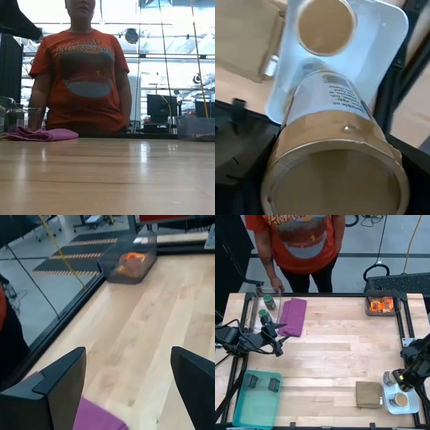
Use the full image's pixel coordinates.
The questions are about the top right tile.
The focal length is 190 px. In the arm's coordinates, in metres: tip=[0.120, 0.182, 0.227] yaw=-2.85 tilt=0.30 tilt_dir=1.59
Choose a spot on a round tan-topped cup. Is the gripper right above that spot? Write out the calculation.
Round tan-topped cup: at (334, 167)
Going straight down, the gripper lands at: (329, 141)
Offset right in the image: about 0.001 m
Offset up in the image: about 0.018 m (measured in the arm's xy plane; from this camera angle, the point appears below the landing spot)
Image right, in the arm's axes = (cos(yaw), sin(yaw)) = (cos(-2.85), sin(-2.85)) = (-0.958, -0.287)
Image up, in the arm's axes = (-sin(yaw), cos(yaw)) = (0.287, -0.958)
Move = offset right * image right + offset up * image up = 0.001 * (-0.958, -0.287) + 0.018 * (0.287, -0.958) = (0.004, -0.018) m
New position = tip + move = (0.120, 0.182) + (0.004, -0.018) = (0.124, 0.164) m
Length of the move = sqrt(0.004^2 + (-0.018)^2) = 0.018 m
Lined up (within 0.02 m)? 0.018 < 0.02, so yes
